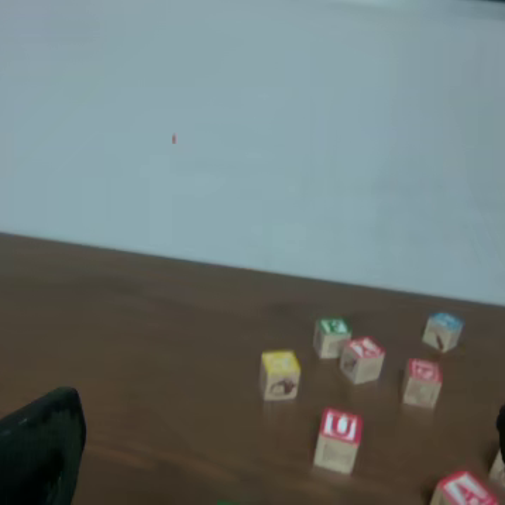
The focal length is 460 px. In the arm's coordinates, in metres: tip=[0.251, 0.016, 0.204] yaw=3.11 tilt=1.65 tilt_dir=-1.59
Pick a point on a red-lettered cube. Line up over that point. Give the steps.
Red-lettered cube: pixel (421, 375)
Going straight down, the gripper lands: below the picture
Offset right in the picture: about 0.148 m
Offset up in the picture: about 0.270 m
Picture right, in the arm's axes = (cos(yaw), sin(yaw)) = (cos(3.11), sin(3.11)) = (-1.000, 0.032)
Picture up, in the arm's axes = (-sin(yaw), cos(yaw)) = (-0.032, -1.000)
Move = offset right * picture right + offset up * picture up = 0.148 * (-1.000, 0.032) + 0.270 * (-0.032, -1.000) = (-0.157, -0.265) m
Goal = tip + move = (0.251, 0.016) + (-0.157, -0.265) = (0.094, -0.249) m
Distance to move = sqrt((-0.157)^2 + (-0.265)^2) = 0.308 m
Already lined up (within 0.02 m)? 0.308 >= 0.02, so no
